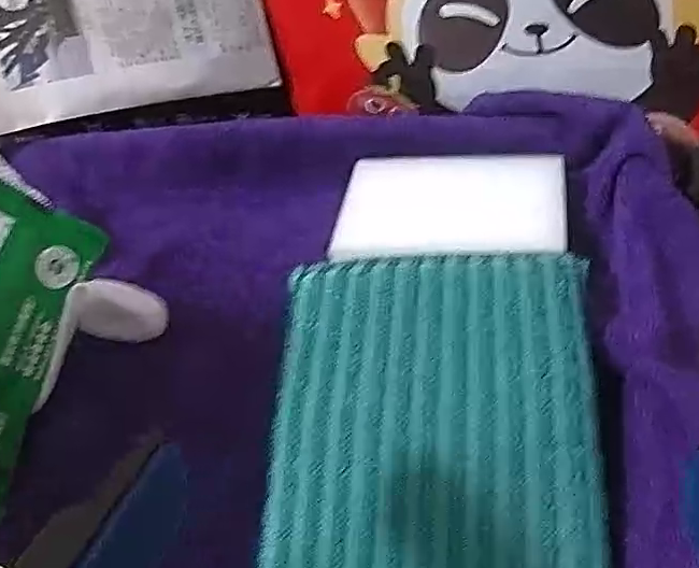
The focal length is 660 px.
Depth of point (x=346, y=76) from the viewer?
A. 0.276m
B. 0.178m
A. 0.276m
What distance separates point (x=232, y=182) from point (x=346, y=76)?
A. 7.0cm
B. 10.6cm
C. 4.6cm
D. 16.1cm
A. 7.0cm
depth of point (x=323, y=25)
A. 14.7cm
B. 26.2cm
B. 26.2cm
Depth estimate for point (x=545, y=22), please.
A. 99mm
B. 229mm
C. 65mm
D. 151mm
B. 229mm
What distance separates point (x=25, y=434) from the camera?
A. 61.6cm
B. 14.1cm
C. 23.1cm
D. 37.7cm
C. 23.1cm
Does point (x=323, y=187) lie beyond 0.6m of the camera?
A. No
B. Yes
A. No
